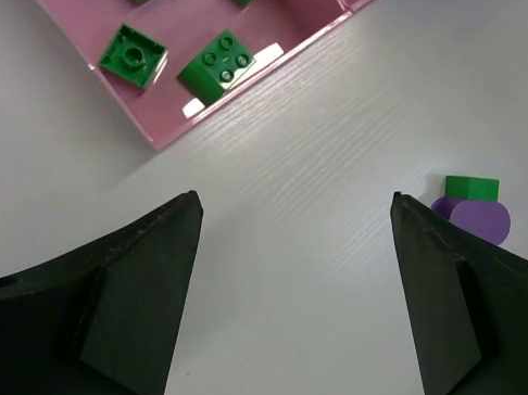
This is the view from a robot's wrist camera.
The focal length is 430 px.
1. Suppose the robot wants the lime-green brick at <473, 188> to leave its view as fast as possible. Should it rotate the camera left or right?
Left.
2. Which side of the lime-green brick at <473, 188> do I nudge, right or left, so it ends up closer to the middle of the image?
Right.
